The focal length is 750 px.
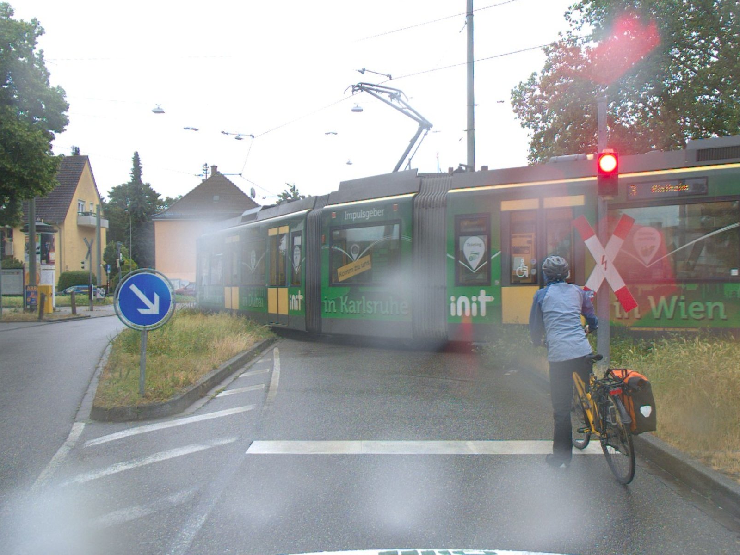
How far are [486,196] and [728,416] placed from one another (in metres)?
7.53

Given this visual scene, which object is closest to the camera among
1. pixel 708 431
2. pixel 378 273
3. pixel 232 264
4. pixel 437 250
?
pixel 708 431

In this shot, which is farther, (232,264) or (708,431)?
(232,264)

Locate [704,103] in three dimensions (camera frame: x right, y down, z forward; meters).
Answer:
(13.59, -6.74, 29.81)

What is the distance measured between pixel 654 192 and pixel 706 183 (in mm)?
798

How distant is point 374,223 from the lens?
15.3m

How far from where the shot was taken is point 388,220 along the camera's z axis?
14848mm

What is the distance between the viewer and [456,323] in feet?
45.6

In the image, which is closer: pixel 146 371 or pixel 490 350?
pixel 146 371

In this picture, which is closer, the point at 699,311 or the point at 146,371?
the point at 146,371

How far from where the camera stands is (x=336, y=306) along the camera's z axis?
16.4 m

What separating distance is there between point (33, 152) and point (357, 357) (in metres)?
20.5

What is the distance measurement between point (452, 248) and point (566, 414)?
8.16 m

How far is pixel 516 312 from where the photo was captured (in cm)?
1317

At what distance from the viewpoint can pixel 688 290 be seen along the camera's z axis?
11.5 meters

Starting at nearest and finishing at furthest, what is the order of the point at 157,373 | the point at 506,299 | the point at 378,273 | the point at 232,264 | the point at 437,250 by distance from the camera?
the point at 232,264
the point at 157,373
the point at 506,299
the point at 437,250
the point at 378,273

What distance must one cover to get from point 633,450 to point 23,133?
1072 inches

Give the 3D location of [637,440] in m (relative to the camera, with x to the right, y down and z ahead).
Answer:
(1.95, 1.14, 5.39)

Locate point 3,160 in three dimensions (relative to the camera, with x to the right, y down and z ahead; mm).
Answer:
(-13377, -4060, 27770)

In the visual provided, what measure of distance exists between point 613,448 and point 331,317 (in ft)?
36.6

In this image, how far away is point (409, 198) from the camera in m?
14.7

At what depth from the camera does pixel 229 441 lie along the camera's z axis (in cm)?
869

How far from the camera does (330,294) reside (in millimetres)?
16587
